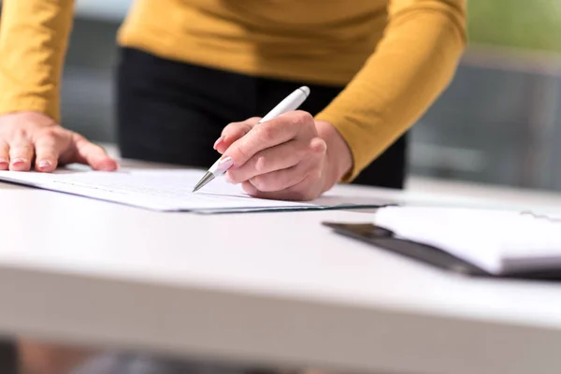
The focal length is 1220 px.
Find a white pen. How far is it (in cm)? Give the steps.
Location: (275, 112)
Endpoints: (193, 191), (307, 87)
Span in the image = √((307 − 193)² + (191 − 87)²) = 154 px
Physical span ≈ 12.3 cm
Distance = focal length × physical span ÷ span in the image = 1220 × 12.3 ÷ 154 = 97.4 cm
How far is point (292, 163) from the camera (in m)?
0.92
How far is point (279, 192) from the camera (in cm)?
93.6
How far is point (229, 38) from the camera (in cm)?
126.8
